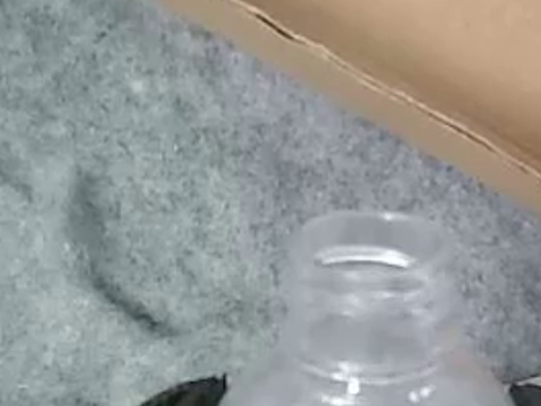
Tell me the distance from the camera to the surface at column 330, row 80. Use inches.
About 8.5 inches

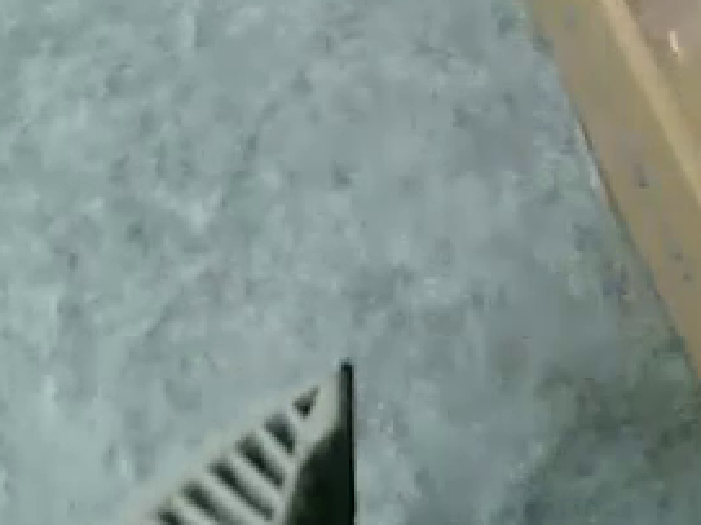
Tell me the distance from the camera to the surface at column 143, row 360. Use inches.
About 10.2 inches

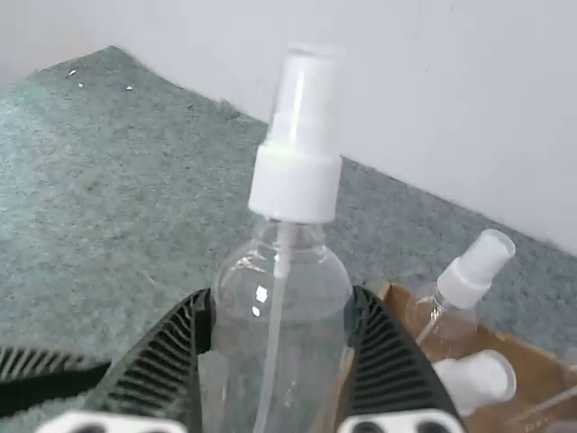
Tell me the distance from the camera to the surface at column 363, row 322. Use inches.
About 4.3 inches

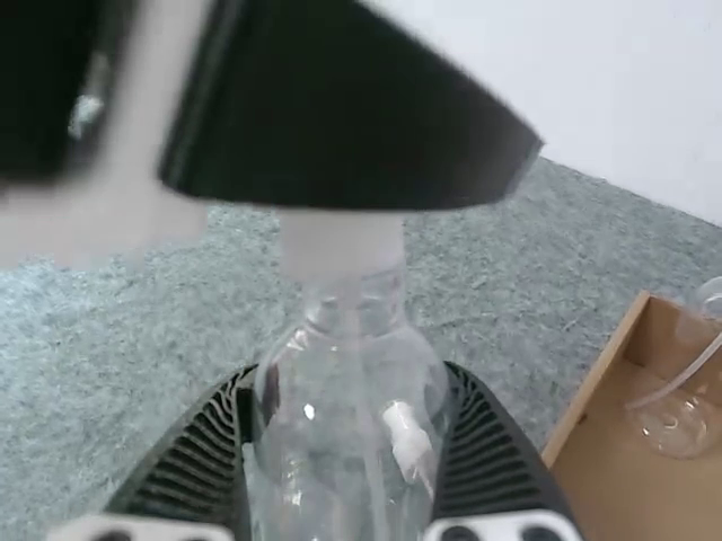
Tell me the distance from the camera to the surface at column 451, row 310. Use inches.
About 12.0 inches

